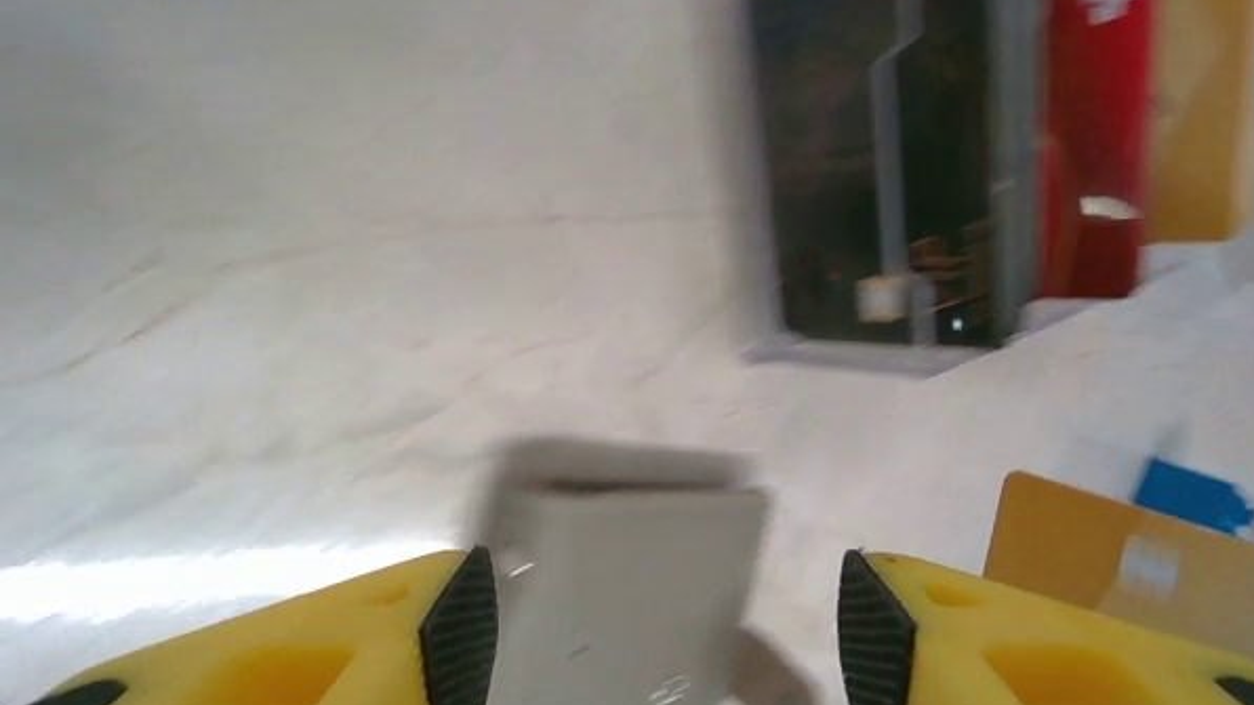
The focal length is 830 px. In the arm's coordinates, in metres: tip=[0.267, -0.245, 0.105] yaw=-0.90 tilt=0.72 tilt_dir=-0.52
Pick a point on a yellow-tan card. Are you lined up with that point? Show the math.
Yellow-tan card: at (1147, 575)
Where the gripper would land if lowered vertically: (372, 392)
Error right in the image ≈ 0.097 m
Error up in the image ≈ -0.029 m
Image right, in the arm's axes = (cos(yaw), sin(yaw)) = (cos(-0.90), sin(-0.90)) = (0.622, -0.783)
Image up, in the arm's axes = (-sin(yaw), cos(yaw)) = (0.783, 0.622)
Move = error right · image right + error up · image up = 0.097 · (0.622, -0.783) + (-0.029) · (0.783, 0.622) = (0.038, -0.094) m
New position = tip + move = (0.267, -0.245) + (0.038, -0.094) = (0.305, -0.339) m
Distance to move = √(0.038² + (-0.094)²) = 0.101 m
Lined up (within 0.02 m)? 0.101 ≥ 0.02, so no
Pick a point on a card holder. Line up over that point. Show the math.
Card holder: at (632, 554)
Where the gripper would land if lowered vertically: (372, 392)
Error right in the image ≈ 0.054 m
Error up in the image ≈ -0.049 m
Image right, in the arm's axes = (cos(yaw), sin(yaw)) = (cos(-0.90), sin(-0.90)) = (0.622, -0.783)
Image up, in the arm's axes = (-sin(yaw), cos(yaw)) = (0.783, 0.622)
Move = error right · image right + error up · image up = 0.054 · (0.622, -0.783) + (-0.049) · (0.783, 0.622) = (-0.005, -0.073) m
New position = tip + move = (0.267, -0.245) + (-0.005, -0.073) = (0.262, -0.318) m
Distance to move = √((-0.005)² + (-0.073)²) = 0.073 m
Lined up before the move (within 0.02 m)? 0.073 ≥ 0.02, so no
